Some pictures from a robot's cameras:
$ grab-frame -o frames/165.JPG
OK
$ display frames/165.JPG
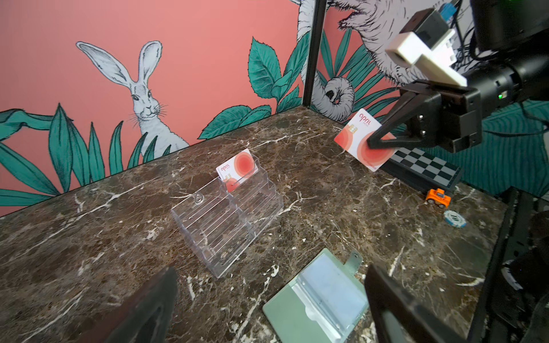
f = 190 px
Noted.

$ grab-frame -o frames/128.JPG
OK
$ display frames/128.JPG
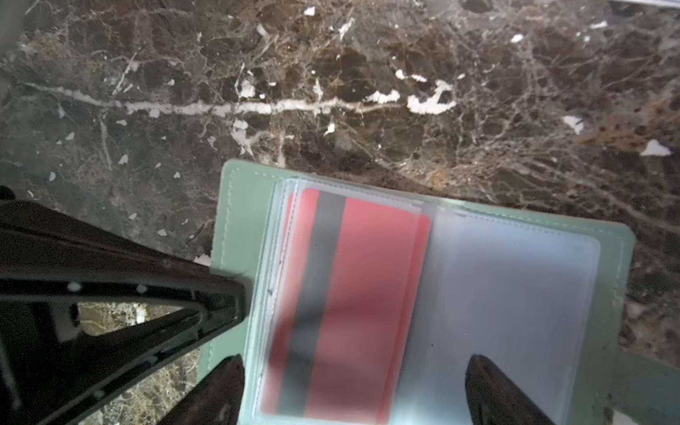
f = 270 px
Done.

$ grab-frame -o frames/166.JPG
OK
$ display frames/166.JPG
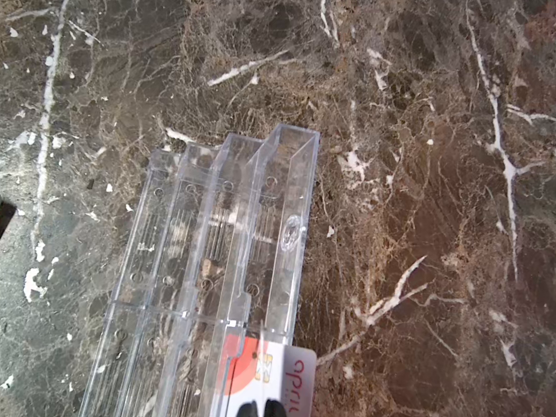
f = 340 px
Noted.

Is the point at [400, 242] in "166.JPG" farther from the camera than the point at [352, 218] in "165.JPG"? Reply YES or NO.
NO
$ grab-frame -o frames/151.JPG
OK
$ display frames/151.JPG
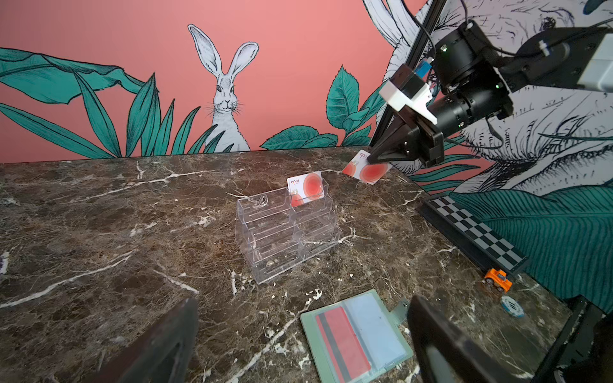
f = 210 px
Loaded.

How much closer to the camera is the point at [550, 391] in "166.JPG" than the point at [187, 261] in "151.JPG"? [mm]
85mm
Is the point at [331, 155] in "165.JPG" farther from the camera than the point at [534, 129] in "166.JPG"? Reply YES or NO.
YES
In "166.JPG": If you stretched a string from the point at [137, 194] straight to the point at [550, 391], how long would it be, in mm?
Around 364mm
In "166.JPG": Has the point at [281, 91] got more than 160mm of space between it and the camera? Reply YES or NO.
YES
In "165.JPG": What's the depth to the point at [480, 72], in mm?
Around 226mm
